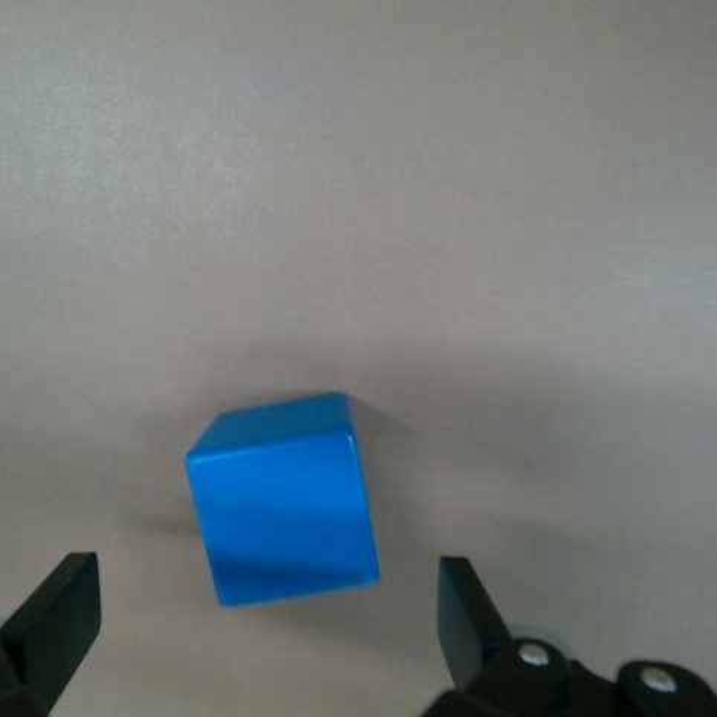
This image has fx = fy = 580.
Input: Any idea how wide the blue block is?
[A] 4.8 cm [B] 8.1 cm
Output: [A]
